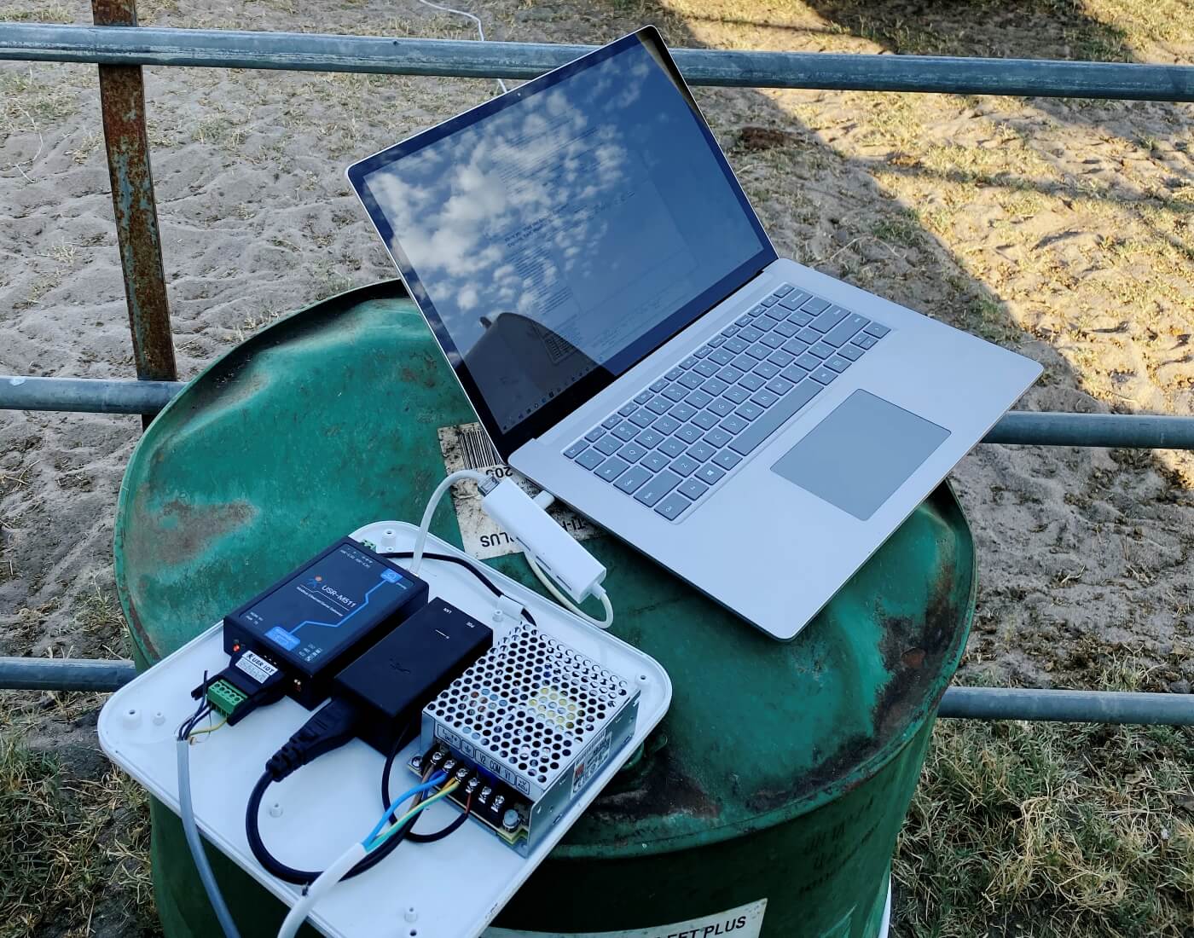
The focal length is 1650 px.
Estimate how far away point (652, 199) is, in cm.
123.2
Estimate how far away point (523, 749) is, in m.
0.875
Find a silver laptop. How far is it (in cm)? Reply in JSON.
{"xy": [672, 338], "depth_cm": 123.8}
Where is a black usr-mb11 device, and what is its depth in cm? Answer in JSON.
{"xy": [312, 628], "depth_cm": 94.0}
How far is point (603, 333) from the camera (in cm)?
119.0
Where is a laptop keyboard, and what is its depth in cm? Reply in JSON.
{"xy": [724, 400], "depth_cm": 119.4}
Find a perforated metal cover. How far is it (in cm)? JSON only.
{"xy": [530, 709], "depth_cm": 89.5}
